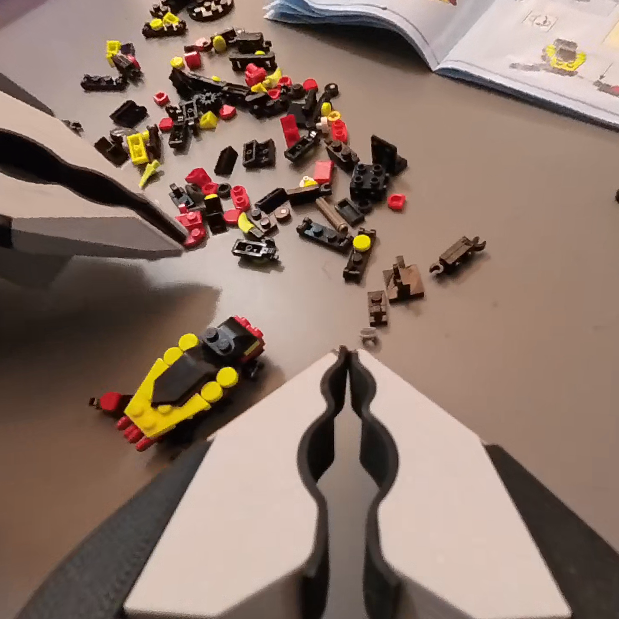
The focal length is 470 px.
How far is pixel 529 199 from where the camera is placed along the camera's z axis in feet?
0.76

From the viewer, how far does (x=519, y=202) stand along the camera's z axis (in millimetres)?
232

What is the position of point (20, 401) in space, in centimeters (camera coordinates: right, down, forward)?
(-12.8, 4.4, 22.0)

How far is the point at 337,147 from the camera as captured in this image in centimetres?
26.5

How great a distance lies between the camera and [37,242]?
0.633 feet

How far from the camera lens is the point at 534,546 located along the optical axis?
0.213 feet

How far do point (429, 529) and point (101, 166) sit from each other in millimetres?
198

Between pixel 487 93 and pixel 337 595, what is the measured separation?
26.7cm

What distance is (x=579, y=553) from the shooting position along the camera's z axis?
6.3 centimetres

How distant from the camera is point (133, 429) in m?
0.18

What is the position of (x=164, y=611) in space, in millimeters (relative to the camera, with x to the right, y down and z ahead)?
(-20, 41, 60)

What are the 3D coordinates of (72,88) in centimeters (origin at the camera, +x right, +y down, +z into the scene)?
(-14.8, -13.4, 35.0)

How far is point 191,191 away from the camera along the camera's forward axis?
0.27 metres

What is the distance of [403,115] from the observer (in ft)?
0.92
